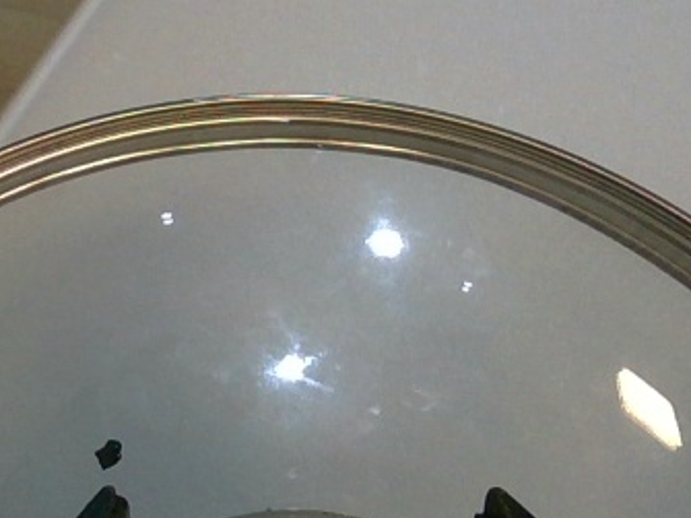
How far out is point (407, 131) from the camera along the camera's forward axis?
0.180m

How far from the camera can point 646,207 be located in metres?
0.177

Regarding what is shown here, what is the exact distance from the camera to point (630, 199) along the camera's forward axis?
7.00 inches

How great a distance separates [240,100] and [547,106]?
0.241 m

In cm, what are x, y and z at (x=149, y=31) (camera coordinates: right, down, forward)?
(-9.7, -11.2, 41.0)

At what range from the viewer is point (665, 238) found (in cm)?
17.4

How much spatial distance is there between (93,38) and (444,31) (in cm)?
17.0

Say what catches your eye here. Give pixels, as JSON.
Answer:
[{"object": "glass lid", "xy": [287, 292]}]

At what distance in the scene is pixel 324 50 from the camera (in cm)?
40.5

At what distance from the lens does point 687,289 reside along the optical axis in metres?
0.171

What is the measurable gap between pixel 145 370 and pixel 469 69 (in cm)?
22.8

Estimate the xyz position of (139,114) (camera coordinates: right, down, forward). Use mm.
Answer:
(-43, -30, 172)

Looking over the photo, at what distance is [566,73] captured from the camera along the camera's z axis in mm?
399

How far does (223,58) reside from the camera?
40.1 centimetres
